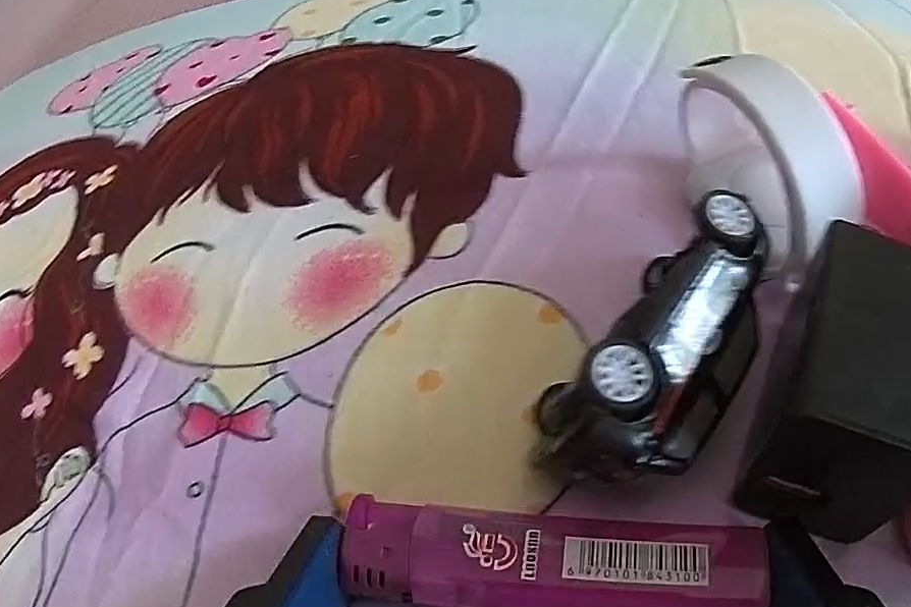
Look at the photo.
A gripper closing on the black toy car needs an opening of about 1.0 in.
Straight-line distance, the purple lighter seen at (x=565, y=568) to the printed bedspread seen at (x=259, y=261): 4.5 in.
